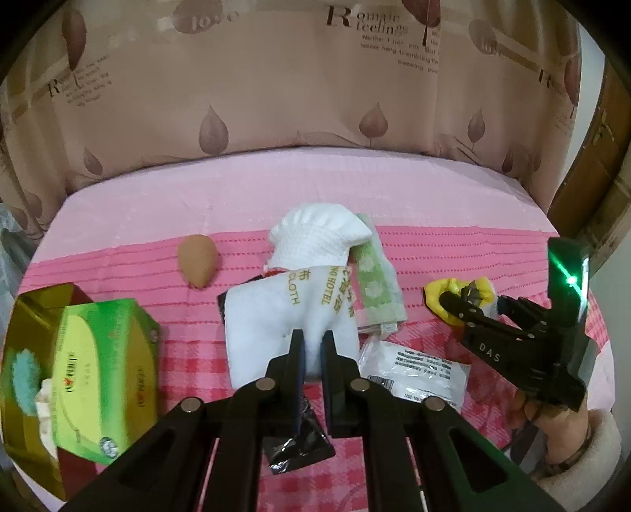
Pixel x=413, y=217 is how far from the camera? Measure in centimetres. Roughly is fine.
31 centimetres
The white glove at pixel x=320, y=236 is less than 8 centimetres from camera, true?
No
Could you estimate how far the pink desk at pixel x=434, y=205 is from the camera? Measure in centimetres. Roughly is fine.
33 centimetres
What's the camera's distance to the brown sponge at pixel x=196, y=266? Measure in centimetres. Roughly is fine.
21 centimetres
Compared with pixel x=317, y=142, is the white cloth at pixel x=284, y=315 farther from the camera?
No
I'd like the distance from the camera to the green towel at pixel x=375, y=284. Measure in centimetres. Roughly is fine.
19 centimetres
